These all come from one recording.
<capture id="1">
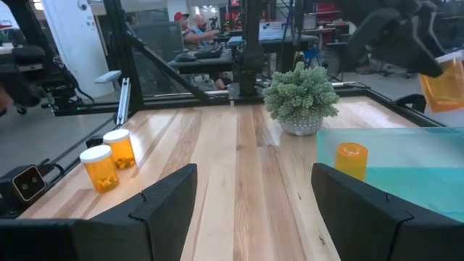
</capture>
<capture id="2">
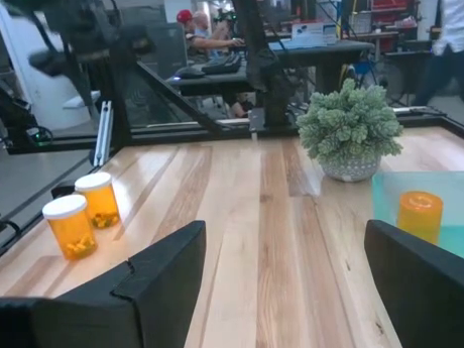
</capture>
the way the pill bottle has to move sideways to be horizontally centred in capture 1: right.
